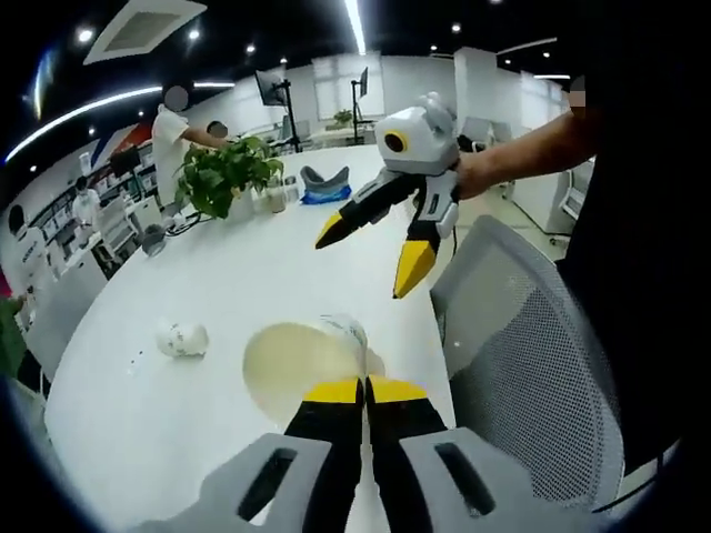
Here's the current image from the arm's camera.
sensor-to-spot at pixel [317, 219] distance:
69.5 cm
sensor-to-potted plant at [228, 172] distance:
60.0 cm
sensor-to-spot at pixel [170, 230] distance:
81.4 cm
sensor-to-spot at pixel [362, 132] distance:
296.6 cm
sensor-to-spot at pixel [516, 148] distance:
22.8 cm
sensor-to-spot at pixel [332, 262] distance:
51.5 cm
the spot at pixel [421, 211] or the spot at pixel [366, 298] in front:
the spot at pixel [421, 211]
